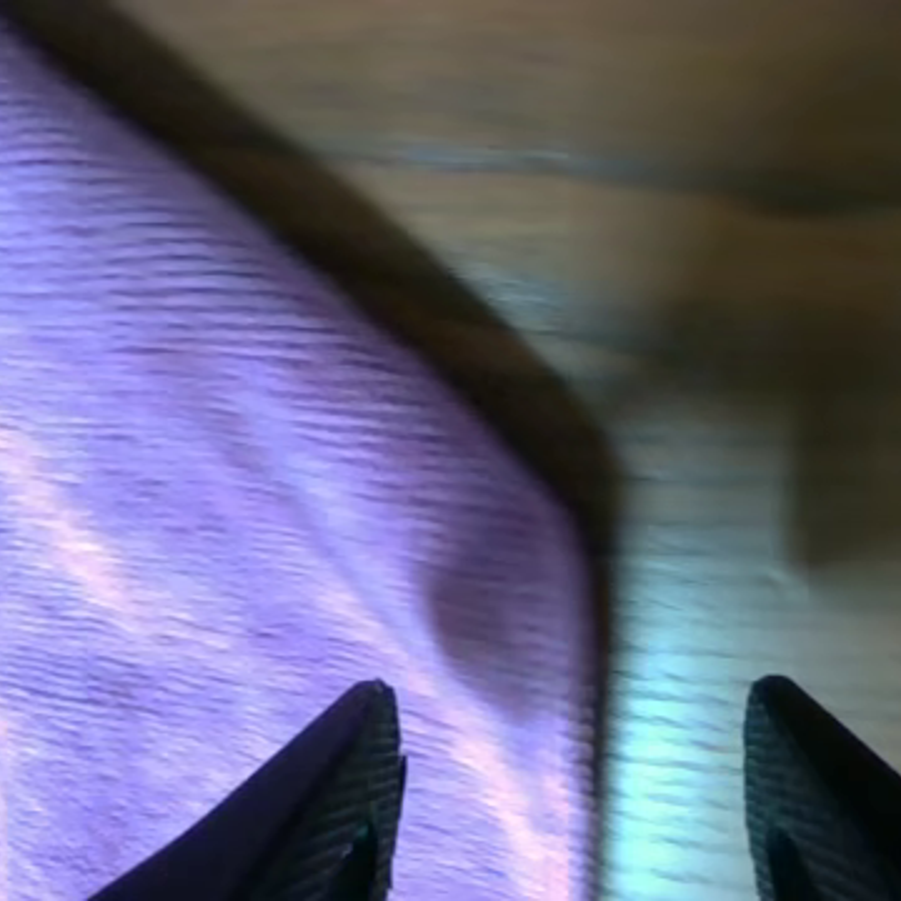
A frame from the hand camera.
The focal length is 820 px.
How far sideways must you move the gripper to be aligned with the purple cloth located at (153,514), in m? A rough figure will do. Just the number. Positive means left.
0.07
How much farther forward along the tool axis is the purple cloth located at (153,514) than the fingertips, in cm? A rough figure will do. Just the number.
4
